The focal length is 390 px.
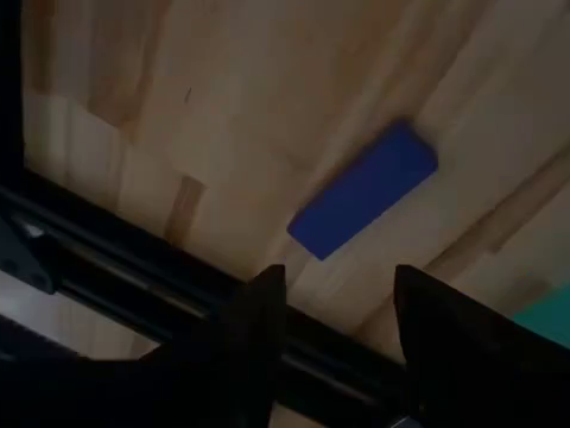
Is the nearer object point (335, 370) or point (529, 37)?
point (529, 37)

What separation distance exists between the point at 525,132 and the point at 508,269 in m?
0.068

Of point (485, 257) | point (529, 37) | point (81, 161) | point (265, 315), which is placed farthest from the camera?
point (81, 161)

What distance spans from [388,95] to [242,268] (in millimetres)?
128

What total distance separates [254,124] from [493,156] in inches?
4.06

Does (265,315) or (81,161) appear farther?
(81,161)

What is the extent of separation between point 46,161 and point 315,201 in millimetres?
158

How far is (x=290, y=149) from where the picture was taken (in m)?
0.177

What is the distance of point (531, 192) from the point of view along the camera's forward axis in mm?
155

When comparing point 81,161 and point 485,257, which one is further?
point 81,161

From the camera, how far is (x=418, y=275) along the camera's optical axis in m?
0.096

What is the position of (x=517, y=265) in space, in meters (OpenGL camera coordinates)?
(0.110, -0.025, -0.175)

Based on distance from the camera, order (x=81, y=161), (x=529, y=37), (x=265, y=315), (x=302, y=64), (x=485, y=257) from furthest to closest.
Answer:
(x=81, y=161) > (x=485, y=257) > (x=302, y=64) > (x=529, y=37) > (x=265, y=315)

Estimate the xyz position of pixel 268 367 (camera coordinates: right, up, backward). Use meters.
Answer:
(-0.003, -0.032, -0.081)

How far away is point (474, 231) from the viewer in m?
0.172

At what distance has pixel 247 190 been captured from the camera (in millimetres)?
197

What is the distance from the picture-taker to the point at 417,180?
0.499ft

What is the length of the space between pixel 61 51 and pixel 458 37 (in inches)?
6.89

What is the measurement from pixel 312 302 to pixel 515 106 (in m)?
0.146

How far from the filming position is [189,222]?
0.221 metres

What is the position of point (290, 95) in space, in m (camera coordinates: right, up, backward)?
(0.002, 0.050, -0.164)

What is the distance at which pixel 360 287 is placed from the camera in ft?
0.688

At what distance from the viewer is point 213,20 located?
0.157m
